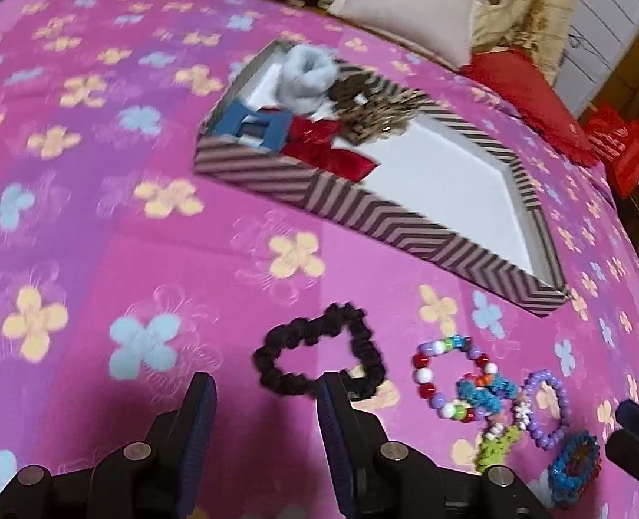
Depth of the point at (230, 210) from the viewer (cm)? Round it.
23 cm
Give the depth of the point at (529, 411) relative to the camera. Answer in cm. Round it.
21 cm
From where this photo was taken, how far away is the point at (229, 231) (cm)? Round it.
22 cm
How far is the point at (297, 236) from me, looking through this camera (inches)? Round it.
9 in
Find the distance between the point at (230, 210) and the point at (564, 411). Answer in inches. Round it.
12 in
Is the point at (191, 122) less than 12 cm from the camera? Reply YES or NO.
NO
